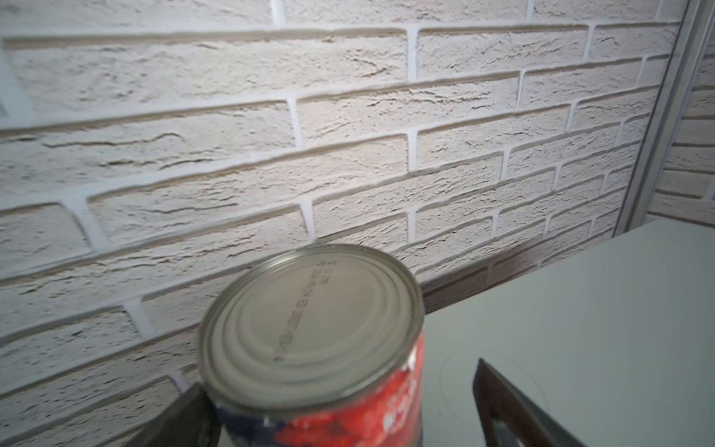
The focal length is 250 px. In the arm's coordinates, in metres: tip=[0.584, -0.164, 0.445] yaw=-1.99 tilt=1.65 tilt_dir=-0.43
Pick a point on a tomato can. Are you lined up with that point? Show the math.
Tomato can: pixel (311, 339)
Going straight down, the gripper lands at: (349, 378)
Offset right in the image ≈ -0.006 m
Offset up in the image ≈ -0.013 m (measured in the arm's xy plane; from this camera angle, the point appears above the landing spot)
Image right, in the arm's axes = (cos(yaw), sin(yaw)) = (cos(-1.99), sin(-1.99)) = (-0.407, -0.913)
Image up, in the arm's axes = (-sin(yaw), cos(yaw)) = (0.913, -0.407)
Move = offset right × image right + offset up × image up = -0.006 × (-0.407, -0.913) + (-0.013) × (0.913, -0.407) = (-0.009, 0.011) m
Target = tip + move = (0.584, -0.164) + (-0.009, 0.011) = (0.575, -0.153) m
Length of the move = √((-0.009)² + 0.011²) = 0.014 m
Lined up (within 0.02 m)? 0.014 < 0.02, so yes
